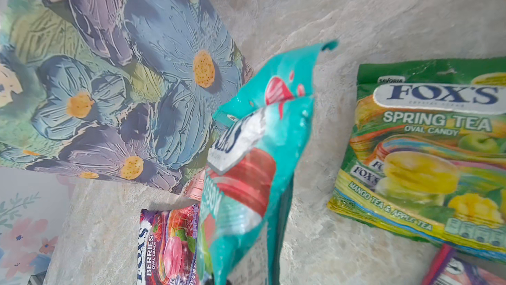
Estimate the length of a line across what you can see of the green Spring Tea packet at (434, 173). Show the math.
True span: about 15.9 cm
Edge pixels: (422, 238), (456, 58)
Span in the image = sqrt((456 - 422)^2 + (238 - 58)^2) = 183 px
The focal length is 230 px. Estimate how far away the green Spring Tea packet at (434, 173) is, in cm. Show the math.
Distance = focal length * true span / span in the image = 230 * 15.9 / 183 = 20.0 cm
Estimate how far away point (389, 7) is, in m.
0.275
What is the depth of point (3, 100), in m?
0.149
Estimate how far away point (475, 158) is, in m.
0.185
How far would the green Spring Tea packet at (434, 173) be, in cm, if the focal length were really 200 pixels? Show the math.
Distance = focal length * true span / span in the image = 200 * 15.9 / 183 = 17.4 cm
